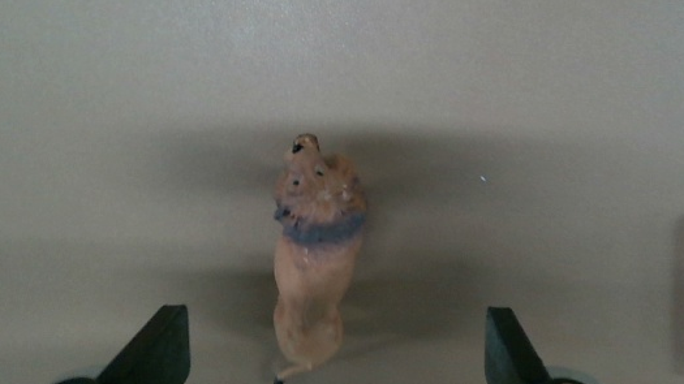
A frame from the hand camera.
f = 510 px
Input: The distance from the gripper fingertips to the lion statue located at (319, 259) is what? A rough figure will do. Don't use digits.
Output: one inch
